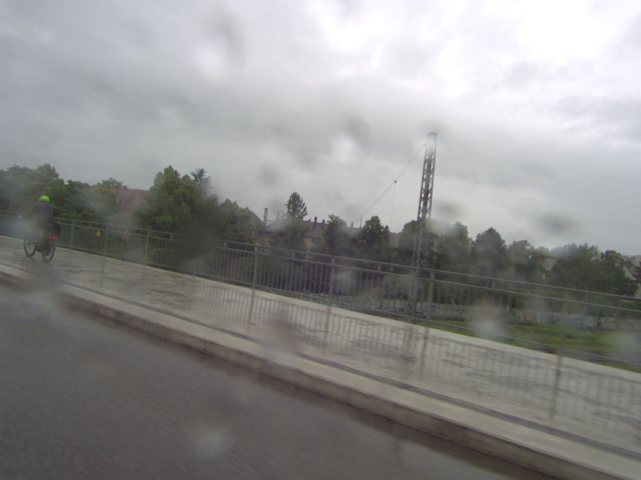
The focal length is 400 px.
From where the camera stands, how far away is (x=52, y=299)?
7.28 m

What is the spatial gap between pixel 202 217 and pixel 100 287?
217 ft

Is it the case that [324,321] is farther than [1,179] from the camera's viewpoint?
No

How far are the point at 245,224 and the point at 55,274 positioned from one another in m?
67.1

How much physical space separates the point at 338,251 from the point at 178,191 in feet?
97.1

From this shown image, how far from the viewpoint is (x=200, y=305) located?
25.0 ft

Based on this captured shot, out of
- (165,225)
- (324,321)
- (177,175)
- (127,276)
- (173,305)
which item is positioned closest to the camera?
(173,305)

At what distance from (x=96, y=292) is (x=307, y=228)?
7098 centimetres

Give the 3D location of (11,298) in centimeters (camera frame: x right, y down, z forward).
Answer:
(-553, 100, 700)

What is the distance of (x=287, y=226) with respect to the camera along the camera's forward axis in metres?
76.6

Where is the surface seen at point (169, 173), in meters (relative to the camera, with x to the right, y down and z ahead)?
(-26.76, -11.35, 70.06)

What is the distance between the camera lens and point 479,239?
80.2 metres

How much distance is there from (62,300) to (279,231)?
71058 mm

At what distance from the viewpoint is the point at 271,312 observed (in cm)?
793

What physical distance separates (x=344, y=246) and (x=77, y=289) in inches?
2317

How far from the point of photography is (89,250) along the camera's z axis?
49.5 ft

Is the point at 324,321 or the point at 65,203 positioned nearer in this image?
the point at 324,321

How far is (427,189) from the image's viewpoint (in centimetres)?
1901

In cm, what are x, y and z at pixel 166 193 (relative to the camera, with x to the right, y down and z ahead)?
(-2643, -772, 6799)

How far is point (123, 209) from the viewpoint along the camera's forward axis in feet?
253

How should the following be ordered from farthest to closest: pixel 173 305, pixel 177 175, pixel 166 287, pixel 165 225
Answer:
pixel 177 175
pixel 165 225
pixel 166 287
pixel 173 305

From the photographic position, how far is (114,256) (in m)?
14.1

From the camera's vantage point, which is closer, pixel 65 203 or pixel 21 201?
pixel 65 203
